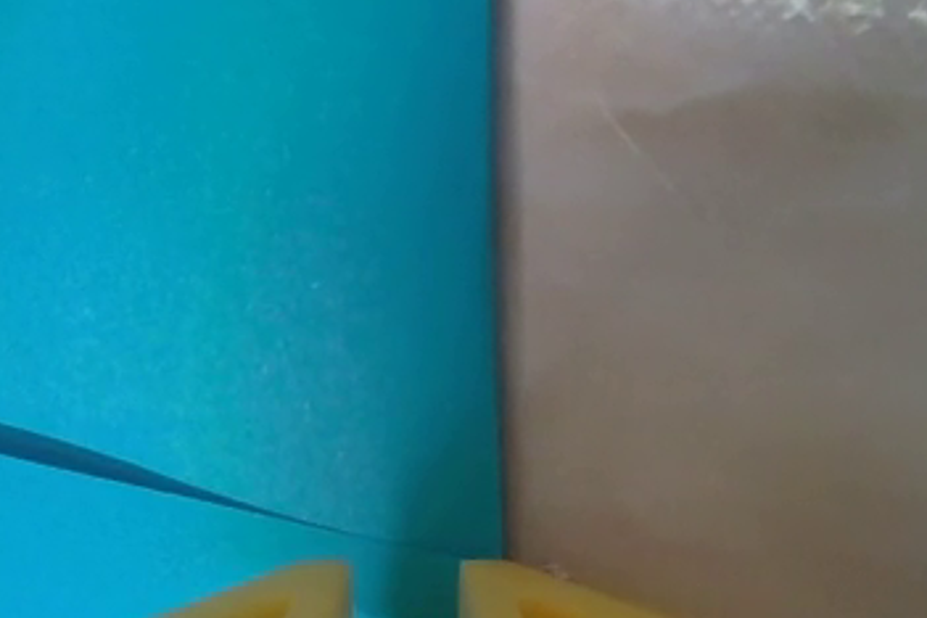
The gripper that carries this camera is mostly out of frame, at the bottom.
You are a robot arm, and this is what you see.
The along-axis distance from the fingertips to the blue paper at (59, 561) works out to 33 mm.
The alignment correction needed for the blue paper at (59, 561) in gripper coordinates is 45 mm left and 26 mm down.
